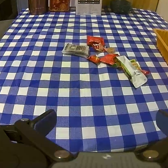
point (x=13, y=40) or point (x=50, y=148) farther away: Point (x=13, y=40).
point (x=160, y=35) or point (x=76, y=115) farther away: Point (x=160, y=35).
point (x=7, y=159) or the grey packet @ (x=76, y=50) farther away: The grey packet @ (x=76, y=50).
point (x=132, y=93) or point (x=126, y=9) farther away: Point (x=126, y=9).
